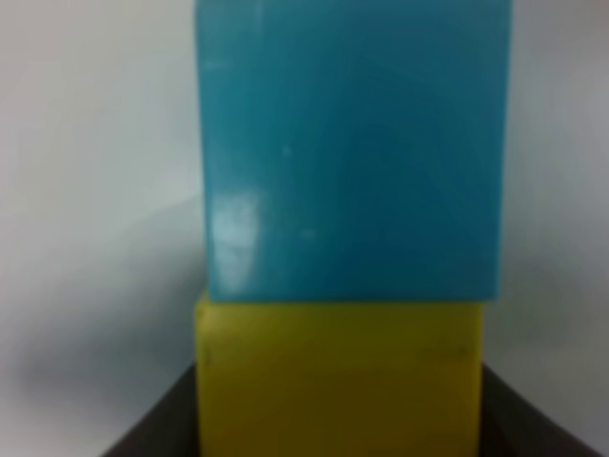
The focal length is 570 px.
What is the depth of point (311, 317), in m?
0.09
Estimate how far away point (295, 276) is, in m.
0.09
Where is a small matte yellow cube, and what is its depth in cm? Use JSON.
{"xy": [338, 380], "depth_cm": 9.0}
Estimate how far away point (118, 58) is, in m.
0.12
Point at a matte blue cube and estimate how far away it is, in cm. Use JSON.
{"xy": [351, 143], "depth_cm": 8.2}
